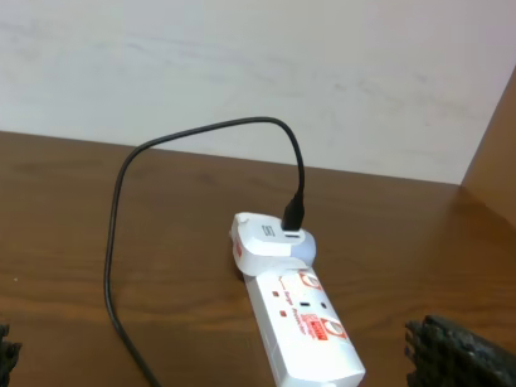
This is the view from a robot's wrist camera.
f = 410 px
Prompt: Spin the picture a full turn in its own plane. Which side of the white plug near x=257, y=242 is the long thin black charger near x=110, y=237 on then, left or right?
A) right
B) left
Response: B)

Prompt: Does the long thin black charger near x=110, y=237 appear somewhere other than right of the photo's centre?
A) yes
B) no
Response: A)

